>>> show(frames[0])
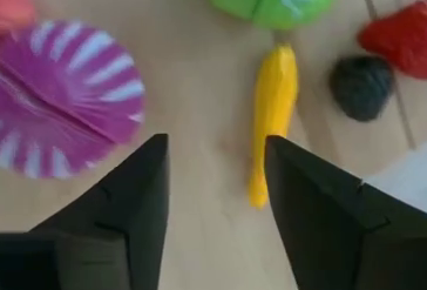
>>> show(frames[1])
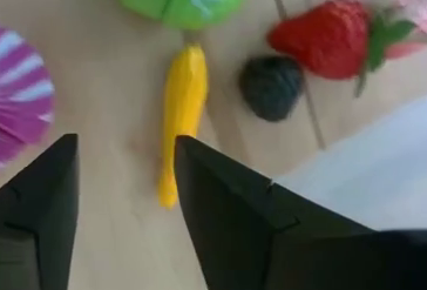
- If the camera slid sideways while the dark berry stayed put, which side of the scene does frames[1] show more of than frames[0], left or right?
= right
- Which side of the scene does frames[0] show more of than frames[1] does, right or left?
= left
